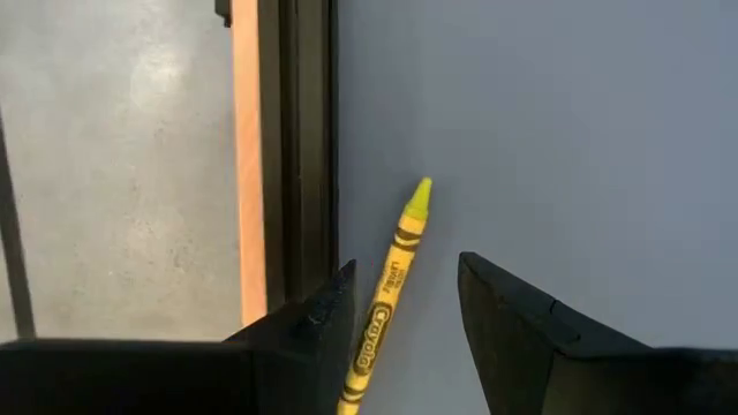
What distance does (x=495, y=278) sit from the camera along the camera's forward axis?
0.087 meters

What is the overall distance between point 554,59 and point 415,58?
42 mm

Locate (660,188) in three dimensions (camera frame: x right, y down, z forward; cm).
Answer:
(8.9, -0.7, 11.4)

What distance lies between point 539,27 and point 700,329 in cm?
10.9

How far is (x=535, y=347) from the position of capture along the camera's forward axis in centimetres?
6.3

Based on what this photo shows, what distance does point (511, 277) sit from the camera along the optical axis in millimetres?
88

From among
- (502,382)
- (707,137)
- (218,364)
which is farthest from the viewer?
(707,137)

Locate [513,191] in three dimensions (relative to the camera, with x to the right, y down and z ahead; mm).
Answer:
(46, -6, 122)

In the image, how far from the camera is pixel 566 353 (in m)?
0.056

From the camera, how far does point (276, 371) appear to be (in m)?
0.042

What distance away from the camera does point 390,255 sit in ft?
0.422

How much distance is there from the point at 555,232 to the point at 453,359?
5.7cm

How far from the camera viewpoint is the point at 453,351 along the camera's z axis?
13.3 centimetres

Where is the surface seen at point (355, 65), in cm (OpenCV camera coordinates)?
(-0.6, -4.9, 12.4)

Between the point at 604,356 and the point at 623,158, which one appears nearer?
the point at 604,356

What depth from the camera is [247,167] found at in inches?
4.81

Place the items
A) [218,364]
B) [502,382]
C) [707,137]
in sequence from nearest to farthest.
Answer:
[218,364] → [502,382] → [707,137]

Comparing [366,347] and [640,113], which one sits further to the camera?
[366,347]

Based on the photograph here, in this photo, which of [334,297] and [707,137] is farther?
[707,137]

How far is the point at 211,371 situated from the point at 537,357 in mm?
52

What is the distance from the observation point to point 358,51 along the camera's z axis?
0.123 metres

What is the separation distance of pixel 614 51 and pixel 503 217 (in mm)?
59

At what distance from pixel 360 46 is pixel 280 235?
67mm
